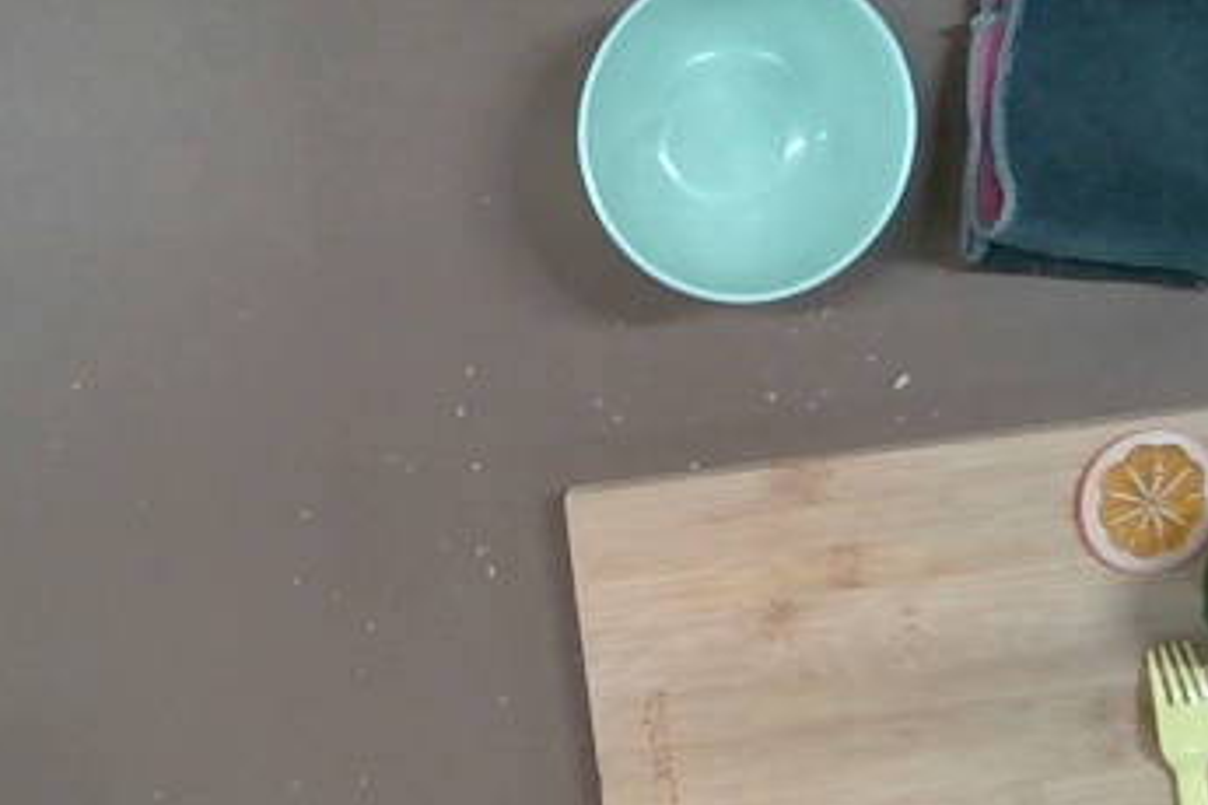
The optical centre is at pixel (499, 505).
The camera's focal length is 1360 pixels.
how far is the orange slice from the camera along each axis (x right, y down, z forward)? give three numbers in mm. (258, -2, 539)
